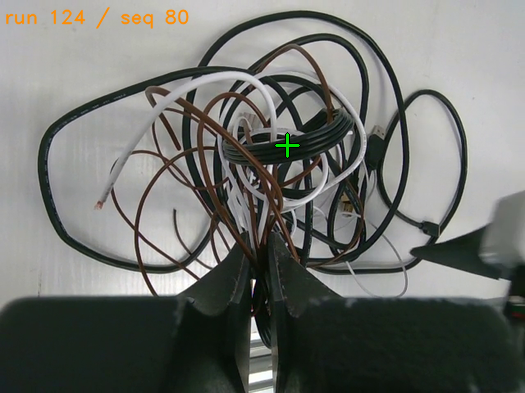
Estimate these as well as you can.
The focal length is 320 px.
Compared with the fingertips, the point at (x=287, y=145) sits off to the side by 1.5 centimetres to the right.
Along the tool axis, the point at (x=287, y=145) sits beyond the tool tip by 1.3 centimetres.
